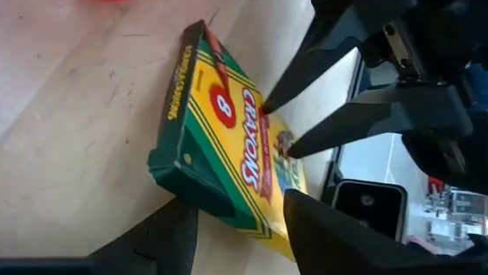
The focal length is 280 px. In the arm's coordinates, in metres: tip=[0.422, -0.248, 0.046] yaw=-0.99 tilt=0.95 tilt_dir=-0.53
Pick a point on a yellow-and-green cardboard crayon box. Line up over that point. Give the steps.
Yellow-and-green cardboard crayon box: pixel (231, 138)
Spot straight below the gripper: (241, 198)
Offset right in the picture: about -0.004 m
Offset up in the picture: about 0.023 m
Picture right, in the arm's axes = (cos(yaw), sin(yaw)) = (cos(-0.99), sin(-0.99)) = (0.549, -0.836)
Picture up, in the arm's axes = (-sin(yaw), cos(yaw)) = (0.836, 0.549)
Move = offset right * picture right + offset up * picture up = -0.004 * (0.549, -0.836) + 0.023 * (0.836, 0.549) = (0.017, 0.016) m
New position = tip + move = (0.422, -0.248) + (0.017, 0.016) = (0.439, -0.232) m
Length of the move = sqrt(0.017^2 + 0.016^2) = 0.023 m
Lined up to begin with (within 0.02 m)? 0.023 >= 0.02, so no
